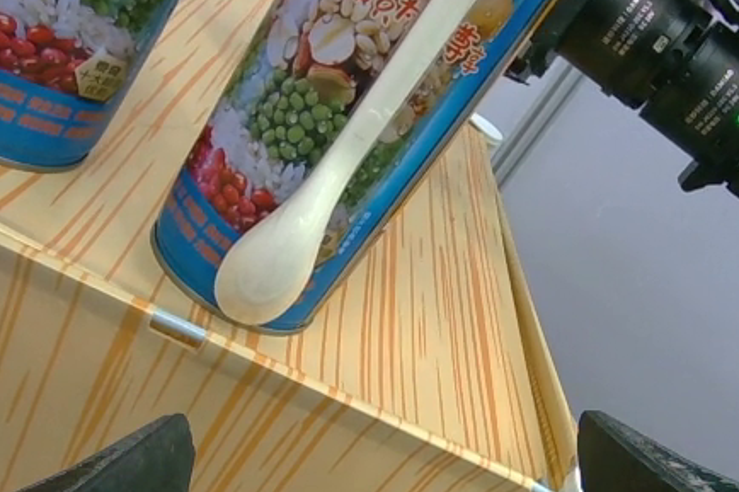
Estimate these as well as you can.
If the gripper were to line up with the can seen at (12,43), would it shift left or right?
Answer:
left
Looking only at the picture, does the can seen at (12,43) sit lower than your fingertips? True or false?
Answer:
false
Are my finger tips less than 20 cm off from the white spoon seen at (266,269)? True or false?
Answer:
true
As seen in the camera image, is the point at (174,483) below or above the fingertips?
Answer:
below
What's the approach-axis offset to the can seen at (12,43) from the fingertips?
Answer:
9.5 cm
